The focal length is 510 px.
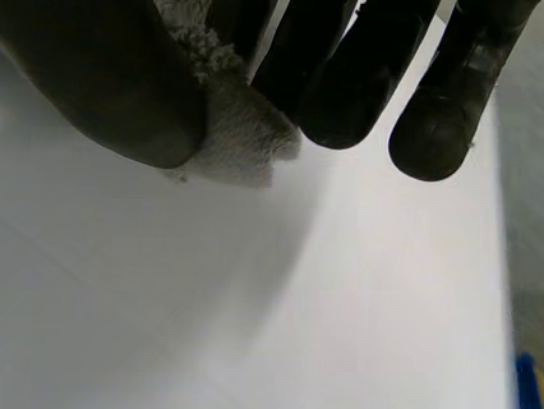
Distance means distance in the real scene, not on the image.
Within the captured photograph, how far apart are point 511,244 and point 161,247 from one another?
681mm

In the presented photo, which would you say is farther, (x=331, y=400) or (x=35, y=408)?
(x=331, y=400)

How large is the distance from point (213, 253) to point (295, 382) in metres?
0.059

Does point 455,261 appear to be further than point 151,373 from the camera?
Yes

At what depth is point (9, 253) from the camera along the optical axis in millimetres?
146

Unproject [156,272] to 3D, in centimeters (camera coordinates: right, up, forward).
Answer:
(-4.0, -2.3, 17.4)

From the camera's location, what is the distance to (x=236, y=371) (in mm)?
180

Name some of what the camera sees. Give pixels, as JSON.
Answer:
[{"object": "towel", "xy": [236, 132]}]

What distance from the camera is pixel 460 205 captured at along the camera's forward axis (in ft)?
1.152

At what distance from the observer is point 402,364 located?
0.792ft

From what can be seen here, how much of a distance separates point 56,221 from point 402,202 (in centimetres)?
20.3

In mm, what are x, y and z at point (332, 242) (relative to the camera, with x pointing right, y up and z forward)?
(29, -18, 241)

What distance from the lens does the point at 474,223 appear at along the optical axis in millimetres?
353

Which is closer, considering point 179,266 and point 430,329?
point 179,266

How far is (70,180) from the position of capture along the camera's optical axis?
168 mm

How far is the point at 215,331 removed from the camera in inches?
7.10

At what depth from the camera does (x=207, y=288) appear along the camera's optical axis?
0.185m
